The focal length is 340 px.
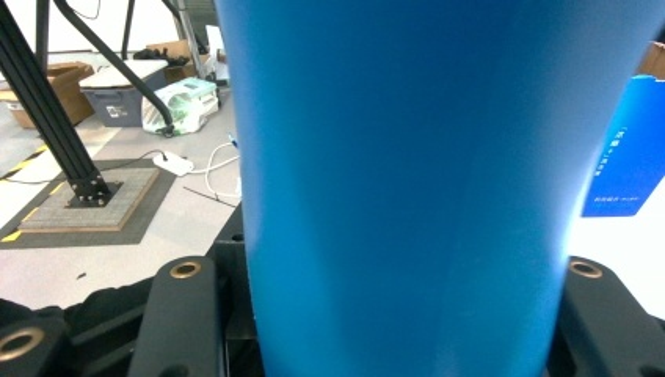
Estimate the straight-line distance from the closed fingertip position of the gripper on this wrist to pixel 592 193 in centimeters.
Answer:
36.9

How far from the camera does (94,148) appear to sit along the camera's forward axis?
1.98 meters

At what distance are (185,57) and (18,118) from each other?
4.093 ft

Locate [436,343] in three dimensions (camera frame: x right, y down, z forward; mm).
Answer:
(17, 25, 54)

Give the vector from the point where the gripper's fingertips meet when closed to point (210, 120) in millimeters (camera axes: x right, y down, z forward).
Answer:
(-812, -456, 2147)

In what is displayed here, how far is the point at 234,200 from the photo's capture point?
5.080ft

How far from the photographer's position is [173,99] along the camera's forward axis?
210.1 cm

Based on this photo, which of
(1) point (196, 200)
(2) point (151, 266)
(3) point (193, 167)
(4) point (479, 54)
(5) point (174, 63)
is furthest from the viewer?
(5) point (174, 63)

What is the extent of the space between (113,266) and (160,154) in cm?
79.0

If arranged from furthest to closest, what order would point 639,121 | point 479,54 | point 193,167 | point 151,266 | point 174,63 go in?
1. point 174,63
2. point 193,167
3. point 151,266
4. point 639,121
5. point 479,54

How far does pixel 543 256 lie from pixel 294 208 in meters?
0.04

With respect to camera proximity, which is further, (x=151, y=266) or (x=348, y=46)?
(x=151, y=266)

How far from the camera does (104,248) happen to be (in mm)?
1317

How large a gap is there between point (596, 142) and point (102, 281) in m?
1.46

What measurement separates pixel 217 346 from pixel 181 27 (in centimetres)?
331.9

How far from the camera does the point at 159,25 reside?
3.07 m

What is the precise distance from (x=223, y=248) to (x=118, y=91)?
8.341 ft

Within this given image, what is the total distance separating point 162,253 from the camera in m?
1.29

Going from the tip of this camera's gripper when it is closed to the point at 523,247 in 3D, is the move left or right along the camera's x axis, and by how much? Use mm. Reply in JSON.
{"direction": "right", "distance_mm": 19}

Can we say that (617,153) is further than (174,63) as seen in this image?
No

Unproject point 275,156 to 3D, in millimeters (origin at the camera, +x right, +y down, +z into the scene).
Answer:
(-8, -4, 48)

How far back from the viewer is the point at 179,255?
1.28 m

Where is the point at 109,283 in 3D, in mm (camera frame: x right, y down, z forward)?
(-778, 333, 1181)

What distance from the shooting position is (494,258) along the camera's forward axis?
4.8cm

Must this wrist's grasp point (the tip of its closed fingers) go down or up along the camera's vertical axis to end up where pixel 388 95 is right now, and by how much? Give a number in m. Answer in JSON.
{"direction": "up", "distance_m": 0.017}

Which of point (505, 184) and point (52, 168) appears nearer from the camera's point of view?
point (505, 184)

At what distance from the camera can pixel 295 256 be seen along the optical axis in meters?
0.05
